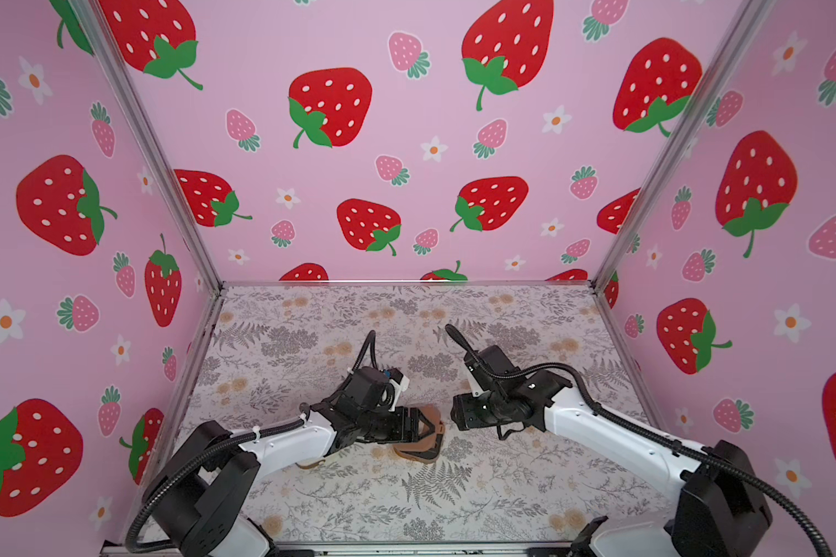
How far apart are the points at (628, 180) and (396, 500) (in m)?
0.96
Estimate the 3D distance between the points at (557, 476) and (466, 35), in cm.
91.6
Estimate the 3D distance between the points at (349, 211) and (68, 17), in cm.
63.7
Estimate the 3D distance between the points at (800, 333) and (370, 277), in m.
0.95
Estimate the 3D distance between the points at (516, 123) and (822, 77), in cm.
48.1
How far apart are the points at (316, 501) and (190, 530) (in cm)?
43.8
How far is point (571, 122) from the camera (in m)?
0.90
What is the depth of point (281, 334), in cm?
111.2
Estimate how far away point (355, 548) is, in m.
0.79
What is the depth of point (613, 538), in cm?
60.6
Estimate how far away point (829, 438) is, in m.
0.61
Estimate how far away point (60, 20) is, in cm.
68.4
